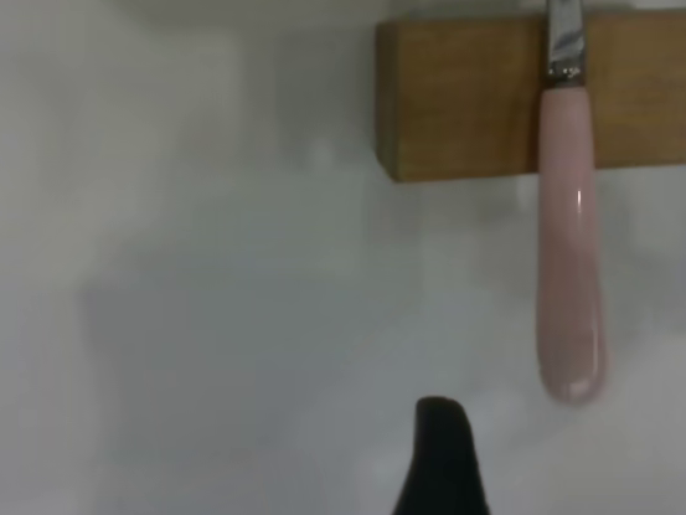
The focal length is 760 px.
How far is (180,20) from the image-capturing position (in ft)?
0.536

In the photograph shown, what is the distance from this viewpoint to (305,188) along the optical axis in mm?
175

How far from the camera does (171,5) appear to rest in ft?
0.533

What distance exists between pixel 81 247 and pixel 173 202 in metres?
0.023

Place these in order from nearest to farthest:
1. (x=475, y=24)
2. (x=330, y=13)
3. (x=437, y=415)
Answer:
1. (x=437, y=415)
2. (x=475, y=24)
3. (x=330, y=13)

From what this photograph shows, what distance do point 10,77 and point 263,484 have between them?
0.113 m

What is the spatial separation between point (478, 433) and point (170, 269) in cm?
8.9

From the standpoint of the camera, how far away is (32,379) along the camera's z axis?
18.1cm

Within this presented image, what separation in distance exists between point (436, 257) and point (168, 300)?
6.5 cm

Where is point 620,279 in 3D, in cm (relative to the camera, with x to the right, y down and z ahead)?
(6.9, 0.6, 18.9)

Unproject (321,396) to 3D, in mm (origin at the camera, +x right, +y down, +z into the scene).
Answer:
(-5, 35, 189)

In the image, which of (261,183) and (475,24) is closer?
(475,24)

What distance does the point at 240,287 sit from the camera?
0.180 m

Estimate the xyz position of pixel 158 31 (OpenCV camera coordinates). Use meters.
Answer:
(-0.039, -0.048, 0.164)

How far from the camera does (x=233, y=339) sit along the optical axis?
183 millimetres

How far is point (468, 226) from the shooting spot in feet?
0.595

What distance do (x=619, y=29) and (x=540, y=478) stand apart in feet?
0.383

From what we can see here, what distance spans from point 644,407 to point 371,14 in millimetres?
122

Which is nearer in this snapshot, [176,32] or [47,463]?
[176,32]

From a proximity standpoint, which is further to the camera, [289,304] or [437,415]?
[289,304]

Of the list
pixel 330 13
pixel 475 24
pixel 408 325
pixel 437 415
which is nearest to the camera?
pixel 437 415

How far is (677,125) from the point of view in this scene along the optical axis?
151 millimetres

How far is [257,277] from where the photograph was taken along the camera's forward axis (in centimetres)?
18.0
